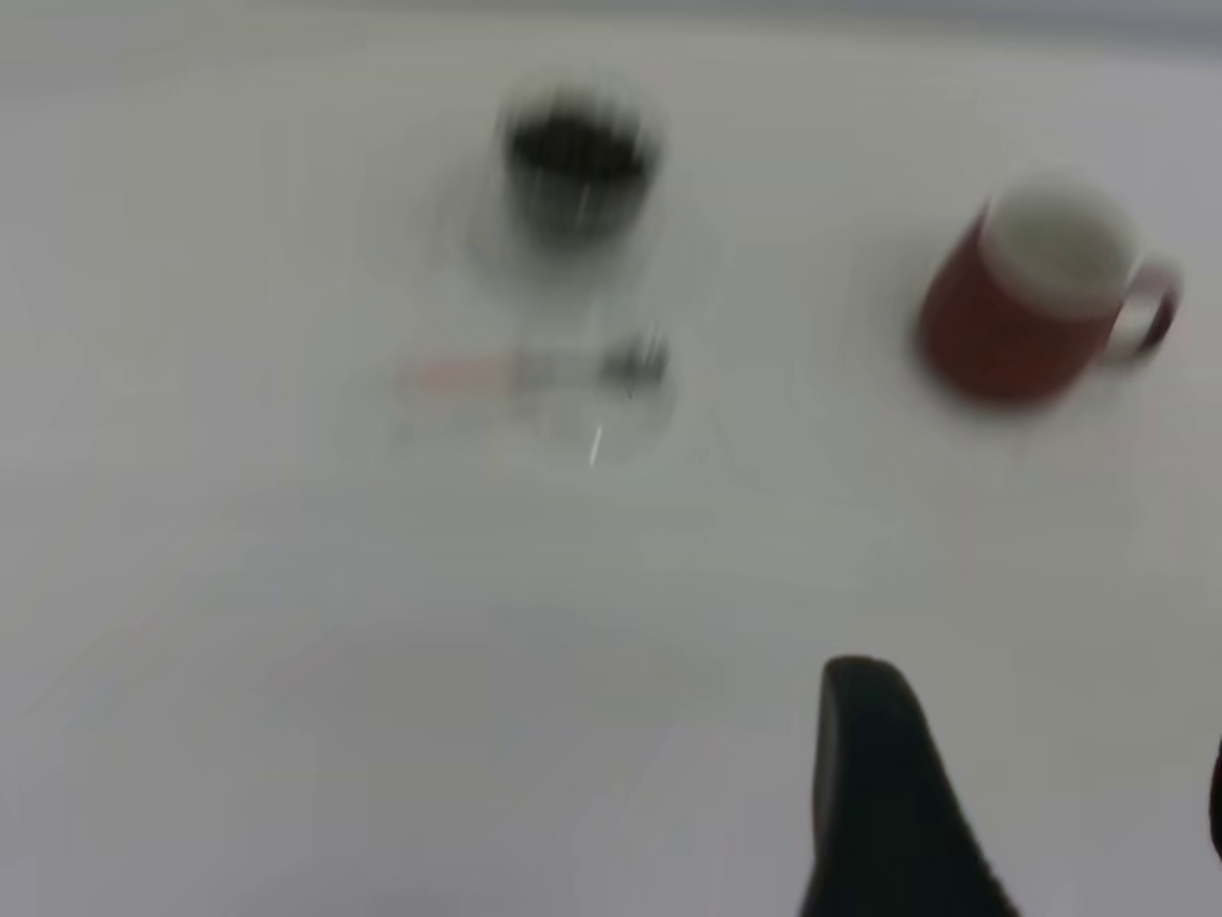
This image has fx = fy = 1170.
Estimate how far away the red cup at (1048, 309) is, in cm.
59.8
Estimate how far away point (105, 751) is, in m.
0.474
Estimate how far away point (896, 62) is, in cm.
77.7
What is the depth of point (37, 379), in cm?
55.9
